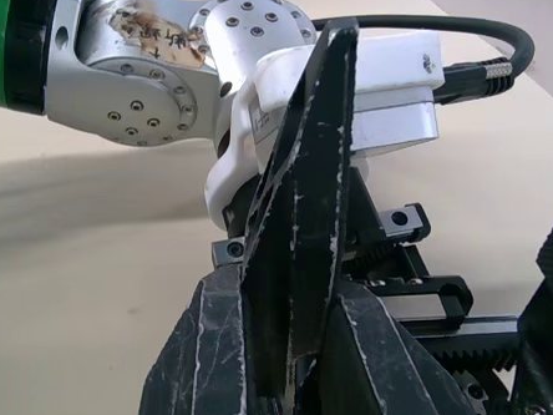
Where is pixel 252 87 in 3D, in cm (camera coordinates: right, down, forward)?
(-0.7, -3.2, 13.3)

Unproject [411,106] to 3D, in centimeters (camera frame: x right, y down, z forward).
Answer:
(3.2, -2.4, 11.9)

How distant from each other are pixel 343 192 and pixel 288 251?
0.040ft

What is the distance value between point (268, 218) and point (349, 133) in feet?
0.056

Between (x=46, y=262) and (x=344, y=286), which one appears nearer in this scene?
(x=344, y=286)

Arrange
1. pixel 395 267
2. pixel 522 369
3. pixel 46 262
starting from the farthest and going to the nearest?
pixel 46 262 → pixel 395 267 → pixel 522 369

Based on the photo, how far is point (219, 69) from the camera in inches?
7.91

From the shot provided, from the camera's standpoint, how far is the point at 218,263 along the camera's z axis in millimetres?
155

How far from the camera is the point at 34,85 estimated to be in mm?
193

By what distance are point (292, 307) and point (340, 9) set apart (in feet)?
1.376

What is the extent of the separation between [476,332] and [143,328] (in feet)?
0.409

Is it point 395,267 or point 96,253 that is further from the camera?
point 96,253

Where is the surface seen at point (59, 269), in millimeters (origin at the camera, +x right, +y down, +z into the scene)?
(-98, 28, 215)

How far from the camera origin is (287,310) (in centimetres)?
7.9

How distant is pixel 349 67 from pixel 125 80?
0.148 m

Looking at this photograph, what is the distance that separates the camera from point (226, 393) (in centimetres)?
5.9

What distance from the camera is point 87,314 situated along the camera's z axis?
198 mm

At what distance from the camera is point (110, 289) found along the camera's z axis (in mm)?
208

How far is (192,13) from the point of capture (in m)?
0.211

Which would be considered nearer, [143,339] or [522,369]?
[522,369]

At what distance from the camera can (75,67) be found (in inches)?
7.51

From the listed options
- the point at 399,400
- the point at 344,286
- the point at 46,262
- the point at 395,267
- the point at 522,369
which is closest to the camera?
the point at 399,400

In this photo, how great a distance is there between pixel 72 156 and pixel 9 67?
0.093 meters
